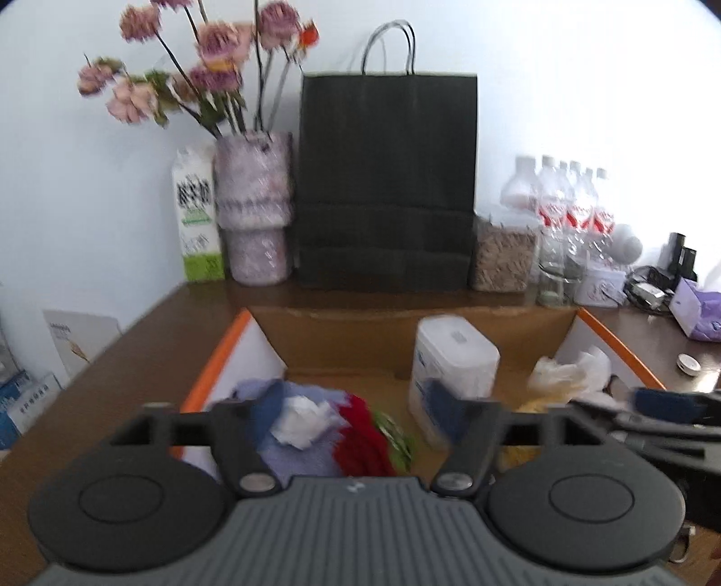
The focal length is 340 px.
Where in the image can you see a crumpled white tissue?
(300,419)

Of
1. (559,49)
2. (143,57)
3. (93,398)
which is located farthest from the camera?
(143,57)

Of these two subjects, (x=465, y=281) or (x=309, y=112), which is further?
(x=465, y=281)

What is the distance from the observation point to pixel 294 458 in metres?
0.179

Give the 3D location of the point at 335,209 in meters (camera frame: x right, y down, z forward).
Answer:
(-0.031, -0.132, 0.473)

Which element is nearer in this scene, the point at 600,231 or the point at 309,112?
the point at 309,112

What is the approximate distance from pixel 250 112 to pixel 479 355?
49.7cm

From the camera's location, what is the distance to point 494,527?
0.150 feet

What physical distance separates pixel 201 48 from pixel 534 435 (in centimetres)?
47.3

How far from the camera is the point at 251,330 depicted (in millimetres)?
278

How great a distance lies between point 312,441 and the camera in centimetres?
19.1

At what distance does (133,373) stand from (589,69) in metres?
0.866

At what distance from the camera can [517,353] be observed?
1.018 feet

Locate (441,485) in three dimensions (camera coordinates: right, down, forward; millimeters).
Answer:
(17, 37, 59)

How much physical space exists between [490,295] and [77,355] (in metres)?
1.208

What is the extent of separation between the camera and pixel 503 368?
0.317 meters

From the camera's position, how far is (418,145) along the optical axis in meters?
0.424

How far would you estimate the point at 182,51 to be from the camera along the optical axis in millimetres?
452
